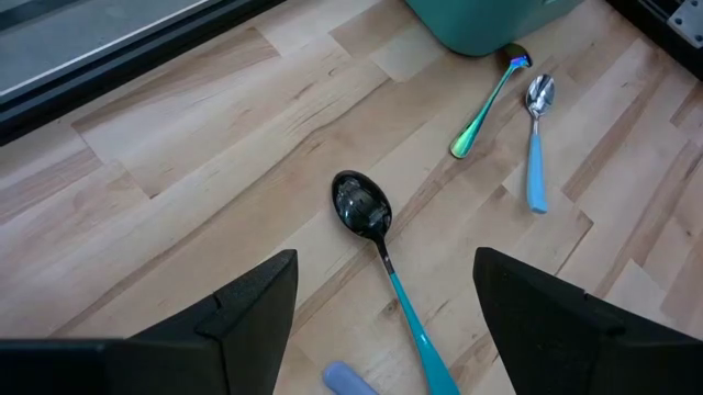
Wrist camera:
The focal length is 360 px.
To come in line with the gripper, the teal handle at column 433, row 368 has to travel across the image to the left.
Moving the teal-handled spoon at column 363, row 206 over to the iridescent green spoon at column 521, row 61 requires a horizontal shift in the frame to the right.
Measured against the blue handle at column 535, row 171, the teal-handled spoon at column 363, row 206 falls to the left in the image.
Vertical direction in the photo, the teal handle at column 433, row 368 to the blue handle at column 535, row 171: up.
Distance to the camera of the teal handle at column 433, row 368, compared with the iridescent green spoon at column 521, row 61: closer.
